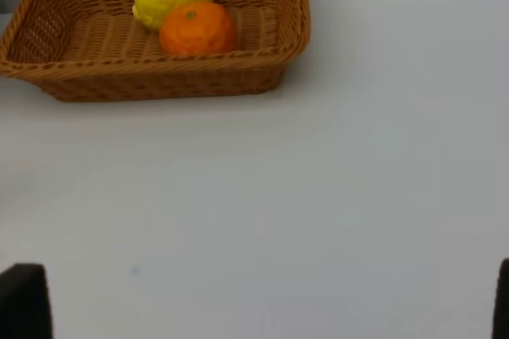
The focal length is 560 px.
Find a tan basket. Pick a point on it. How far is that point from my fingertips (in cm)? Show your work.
Where the fingertips would meet: at (279, 290), depth ≈ 12.0 cm
Tan basket: at (145, 77), depth ≈ 53.4 cm
Forward = object depth - fingertip depth = 53.4 - 12.0 = 41.4 cm
Right of the fingertips ≈ -11.1 cm
Down from the fingertips ≈ -9.6 cm
Straight-line distance = √(forward² + right² + down²) = √(41.4² + (-11.1)² + (-9.6)²) = 43.9 cm
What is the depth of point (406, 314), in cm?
38.8
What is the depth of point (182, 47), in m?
0.532
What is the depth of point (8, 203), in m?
0.502
